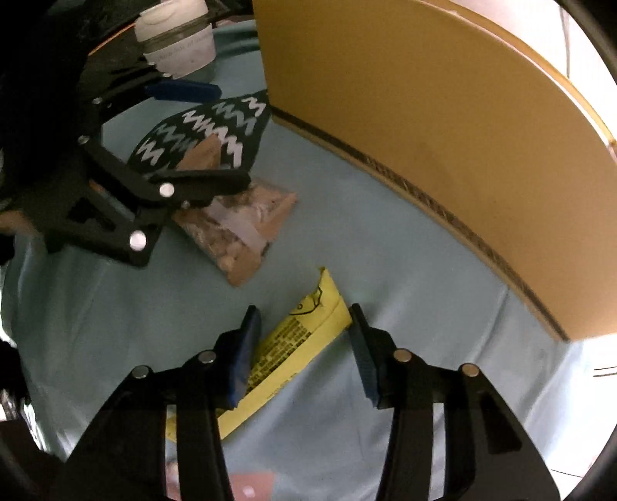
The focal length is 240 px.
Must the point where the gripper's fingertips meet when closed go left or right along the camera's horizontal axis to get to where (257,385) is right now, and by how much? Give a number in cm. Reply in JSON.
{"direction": "left", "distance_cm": 2.0}

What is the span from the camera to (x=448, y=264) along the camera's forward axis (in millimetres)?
125

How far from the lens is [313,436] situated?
0.096 m

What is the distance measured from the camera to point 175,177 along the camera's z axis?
87mm

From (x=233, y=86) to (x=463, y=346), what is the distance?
290mm

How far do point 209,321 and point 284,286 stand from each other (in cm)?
4.6

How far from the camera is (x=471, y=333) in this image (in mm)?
110

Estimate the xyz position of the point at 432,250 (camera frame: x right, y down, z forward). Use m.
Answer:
(0.076, -0.001, 0.128)

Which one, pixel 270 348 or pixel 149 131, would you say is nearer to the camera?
pixel 270 348

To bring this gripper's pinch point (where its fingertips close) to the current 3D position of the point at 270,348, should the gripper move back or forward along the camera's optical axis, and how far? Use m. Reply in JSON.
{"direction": "back", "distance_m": 0.037}

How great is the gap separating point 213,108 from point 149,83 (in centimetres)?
8.9

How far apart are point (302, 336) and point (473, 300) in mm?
107

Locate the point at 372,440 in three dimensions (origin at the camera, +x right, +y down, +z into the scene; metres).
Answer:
(0.036, 0.101, 0.093)

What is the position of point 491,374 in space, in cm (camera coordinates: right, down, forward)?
(11.7, 7.7, 9.9)

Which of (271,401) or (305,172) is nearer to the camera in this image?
(271,401)

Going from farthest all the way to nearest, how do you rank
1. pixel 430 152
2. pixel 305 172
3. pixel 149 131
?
pixel 149 131, pixel 305 172, pixel 430 152

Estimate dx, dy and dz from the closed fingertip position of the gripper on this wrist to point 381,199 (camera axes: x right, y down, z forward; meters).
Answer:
(0.047, -0.069, 0.011)

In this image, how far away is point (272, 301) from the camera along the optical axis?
12.1 centimetres

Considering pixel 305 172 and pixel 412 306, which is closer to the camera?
pixel 412 306

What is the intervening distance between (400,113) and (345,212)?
0.066 metres

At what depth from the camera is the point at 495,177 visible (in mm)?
79

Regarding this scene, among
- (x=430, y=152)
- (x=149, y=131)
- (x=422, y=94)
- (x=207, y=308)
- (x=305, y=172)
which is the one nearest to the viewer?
(x=422, y=94)

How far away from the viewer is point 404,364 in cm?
6.6

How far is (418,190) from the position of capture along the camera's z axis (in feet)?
0.415

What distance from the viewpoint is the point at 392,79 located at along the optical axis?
0.079 meters

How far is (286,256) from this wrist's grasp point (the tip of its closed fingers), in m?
0.036
